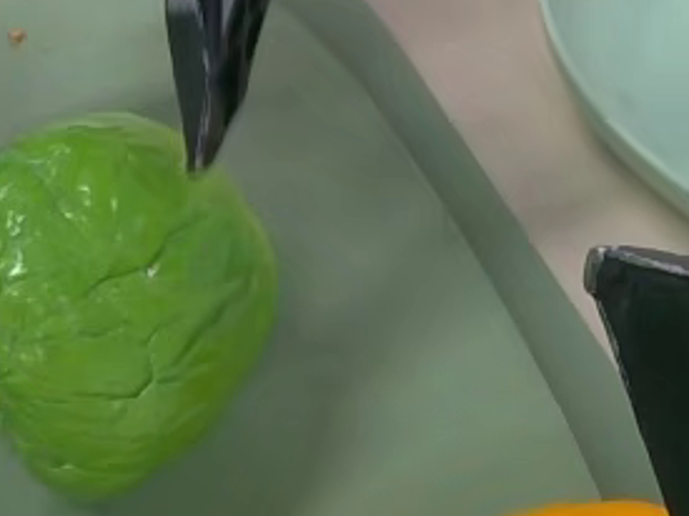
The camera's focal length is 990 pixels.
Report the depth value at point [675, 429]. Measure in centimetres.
9.4 cm.
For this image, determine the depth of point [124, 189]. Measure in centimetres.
19.0 cm.
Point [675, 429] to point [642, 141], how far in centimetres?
19.4 cm.
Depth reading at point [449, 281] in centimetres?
25.1 cm.
